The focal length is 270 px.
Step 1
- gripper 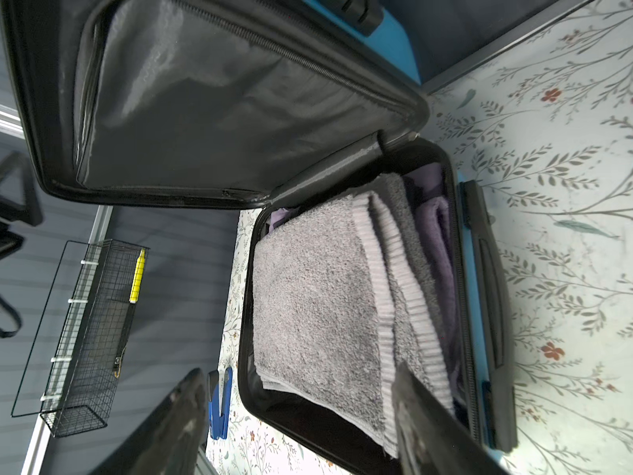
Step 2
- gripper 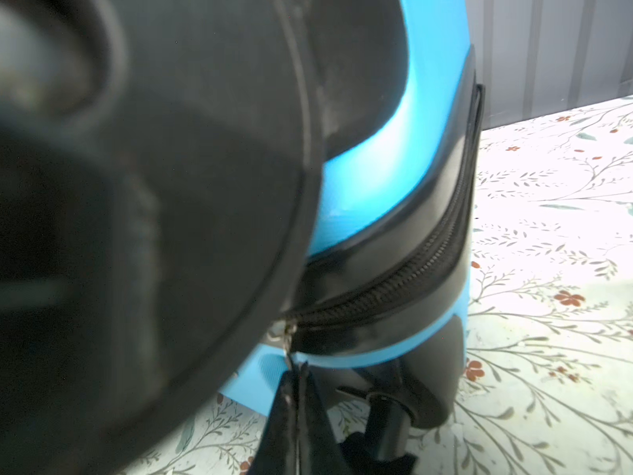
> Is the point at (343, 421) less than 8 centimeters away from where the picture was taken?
no
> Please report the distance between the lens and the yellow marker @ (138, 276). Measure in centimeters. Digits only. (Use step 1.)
60.8
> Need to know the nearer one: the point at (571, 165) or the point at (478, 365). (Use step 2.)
point at (478, 365)
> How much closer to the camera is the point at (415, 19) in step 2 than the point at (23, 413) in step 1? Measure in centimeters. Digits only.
48.0
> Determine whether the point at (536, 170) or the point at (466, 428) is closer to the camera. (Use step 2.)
point at (466, 428)
